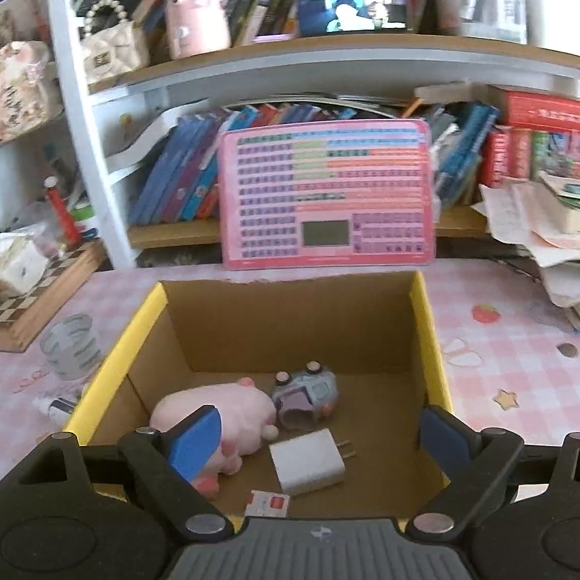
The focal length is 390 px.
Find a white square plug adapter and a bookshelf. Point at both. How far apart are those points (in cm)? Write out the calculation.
White square plug adapter: at (307, 467), depth ≈ 27.5 cm
Bookshelf: at (280, 51), depth ≈ 43.3 cm
Offset in the image plane ≈ 47.5 cm
Depth offset = 43.3 - 27.5 = 15.8 cm
Straight-line distance = √(offset in the image plane² + depth offset²) = √(47.5² + 15.8²) = 50.1 cm
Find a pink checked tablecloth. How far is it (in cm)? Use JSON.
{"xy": [514, 368], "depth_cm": 37.0}
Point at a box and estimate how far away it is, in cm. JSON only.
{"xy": [428, 332], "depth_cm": 25.6}
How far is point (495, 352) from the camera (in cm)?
39.2
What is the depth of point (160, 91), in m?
0.68
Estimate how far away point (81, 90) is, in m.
0.44
